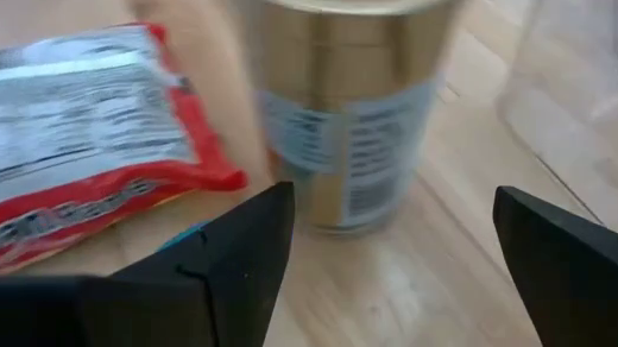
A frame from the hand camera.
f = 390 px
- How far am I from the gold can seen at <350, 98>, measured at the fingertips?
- 3.6 cm
